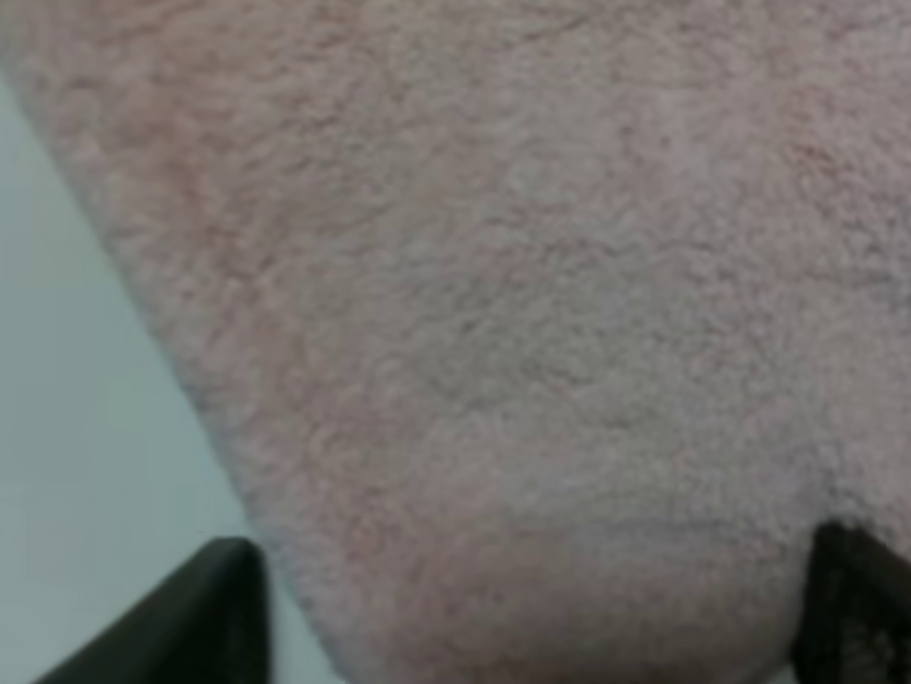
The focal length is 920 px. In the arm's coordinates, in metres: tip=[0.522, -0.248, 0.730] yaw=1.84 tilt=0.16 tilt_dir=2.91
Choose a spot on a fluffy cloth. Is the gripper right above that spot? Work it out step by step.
Fluffy cloth: pixel (551, 299)
Where the gripper would land: (525, 605)
Error right in the picture ≈ 0.002 m
Error up in the picture ≈ 0.043 m
Picture right, in the arm's axes = (cos(yaw), sin(yaw)) = (cos(1.84), sin(1.84)) = (-0.266, 0.964)
Picture up, in the arm's axes = (-sin(yaw), cos(yaw)) = (-0.964, -0.266)
Move = error right × picture right + error up × picture up = 0.002 × (-0.266, 0.964) + 0.043 × (-0.964, -0.266) = (-0.042, -0.010) m
New position = tip + move = (0.522, -0.248) + (-0.042, -0.010) = (0.480, -0.258) m
Distance to move = √((-0.042)² + (-0.010)²) = 0.043 m
Lined up (within 0.02 m)? 0.043 ≥ 0.02, so no
